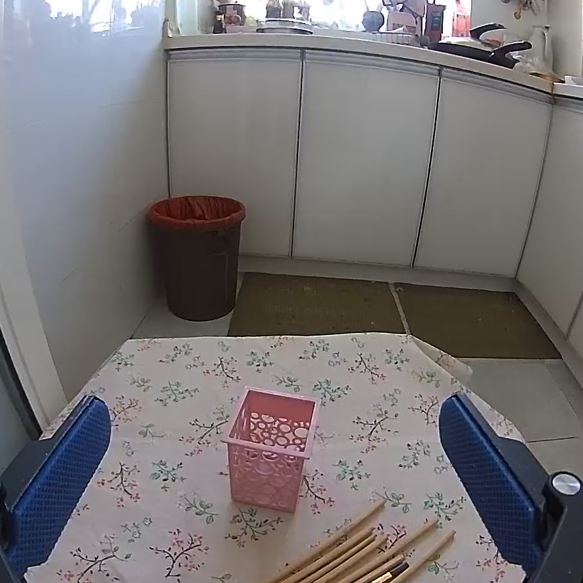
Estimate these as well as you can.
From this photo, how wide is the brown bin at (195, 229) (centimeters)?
22.2 cm
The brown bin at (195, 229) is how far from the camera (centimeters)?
97.7 cm
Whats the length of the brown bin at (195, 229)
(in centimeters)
36.9 cm
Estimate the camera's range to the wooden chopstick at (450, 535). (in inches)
12.9 in
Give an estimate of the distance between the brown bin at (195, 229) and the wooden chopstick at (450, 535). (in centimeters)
84.8 cm
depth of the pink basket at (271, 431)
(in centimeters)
40.0 cm
